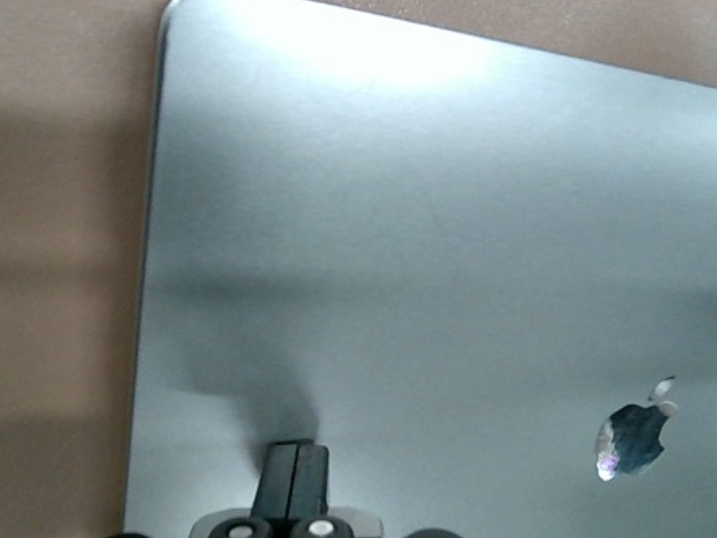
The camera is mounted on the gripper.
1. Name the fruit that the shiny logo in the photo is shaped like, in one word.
Apple
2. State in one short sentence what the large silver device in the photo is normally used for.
It is normally used for computing tasks such as writing, browsing the web and running programs.
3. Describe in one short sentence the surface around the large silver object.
It is a plain brown or tan surface.
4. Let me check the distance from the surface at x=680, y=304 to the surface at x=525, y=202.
7.5 cm
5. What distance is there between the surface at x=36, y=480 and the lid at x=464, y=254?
12.7 cm
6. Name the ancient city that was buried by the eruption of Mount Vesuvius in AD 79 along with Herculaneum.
Pompeii
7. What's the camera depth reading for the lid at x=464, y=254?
17.2 cm
